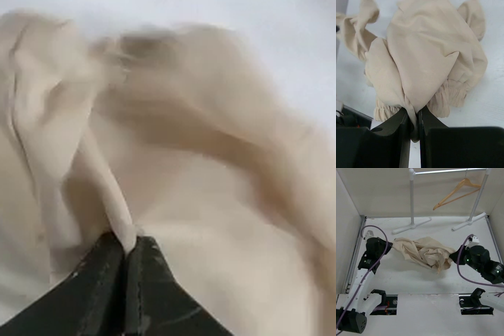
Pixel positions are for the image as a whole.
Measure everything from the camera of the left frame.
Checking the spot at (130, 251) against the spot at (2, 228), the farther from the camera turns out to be the spot at (2, 228).
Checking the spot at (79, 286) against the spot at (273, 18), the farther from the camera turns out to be the spot at (273, 18).
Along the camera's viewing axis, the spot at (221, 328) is 86 millimetres out.
